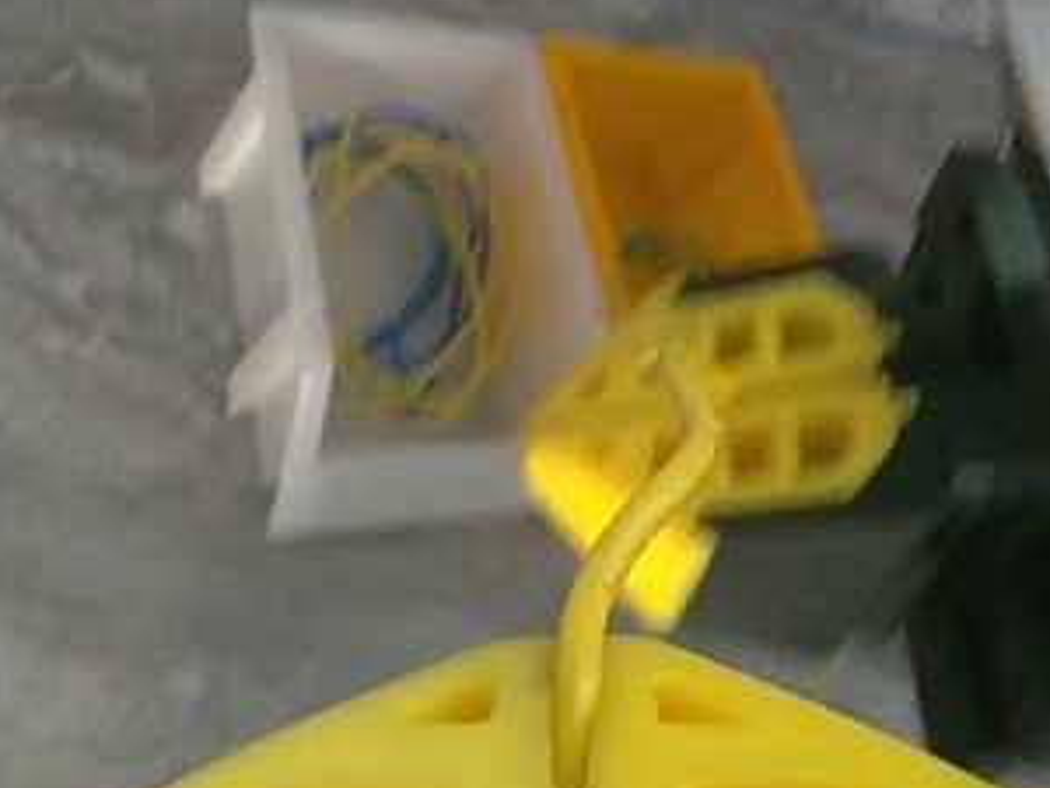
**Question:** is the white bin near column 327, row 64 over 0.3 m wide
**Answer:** no

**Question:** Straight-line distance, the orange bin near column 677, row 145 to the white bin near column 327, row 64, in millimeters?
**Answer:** 189

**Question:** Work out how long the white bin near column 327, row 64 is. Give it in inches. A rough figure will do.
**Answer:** 7

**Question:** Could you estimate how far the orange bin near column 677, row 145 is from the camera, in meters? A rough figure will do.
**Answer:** 0.64

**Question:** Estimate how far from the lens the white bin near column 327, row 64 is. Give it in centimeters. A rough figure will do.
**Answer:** 52

